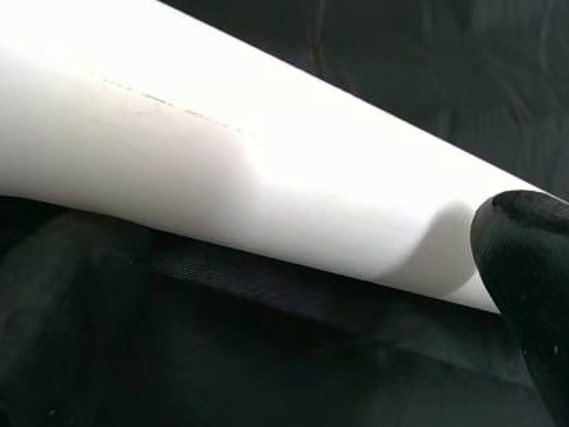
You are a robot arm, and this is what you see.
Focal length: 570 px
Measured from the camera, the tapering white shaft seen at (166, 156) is 8.1 cm away.
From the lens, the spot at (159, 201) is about 8.5 cm away.
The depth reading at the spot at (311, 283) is 12.2 cm.
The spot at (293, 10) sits 13.8 cm from the camera.
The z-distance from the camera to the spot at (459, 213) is 10.6 cm.
